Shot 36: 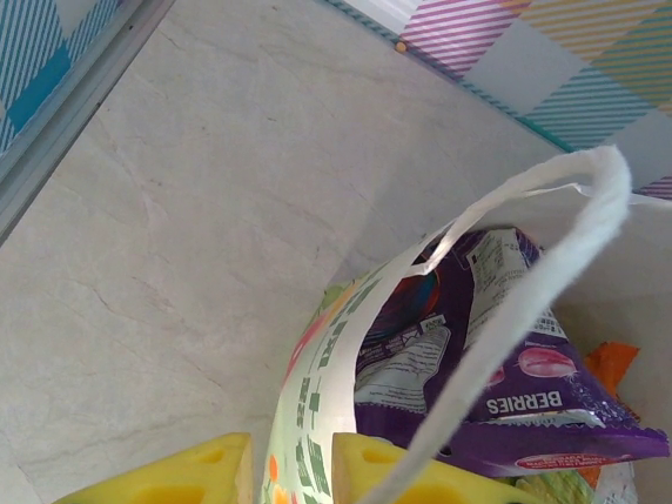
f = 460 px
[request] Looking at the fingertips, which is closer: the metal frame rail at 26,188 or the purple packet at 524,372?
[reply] purple packet
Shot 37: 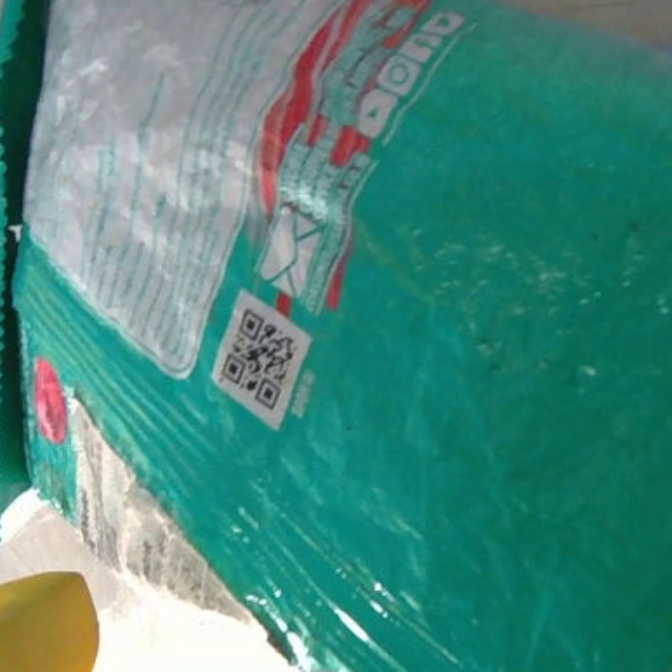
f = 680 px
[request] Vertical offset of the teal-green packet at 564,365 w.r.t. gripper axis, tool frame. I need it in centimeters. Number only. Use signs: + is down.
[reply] -4.5
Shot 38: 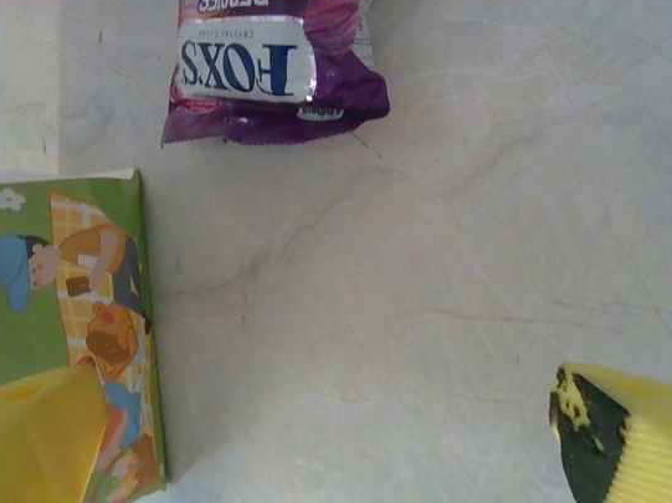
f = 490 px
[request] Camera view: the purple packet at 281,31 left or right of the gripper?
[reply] left
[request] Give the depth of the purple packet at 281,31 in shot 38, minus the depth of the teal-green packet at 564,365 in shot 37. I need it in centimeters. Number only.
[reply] 11.6
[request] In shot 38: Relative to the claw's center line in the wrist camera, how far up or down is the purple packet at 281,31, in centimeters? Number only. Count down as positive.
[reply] -5.1
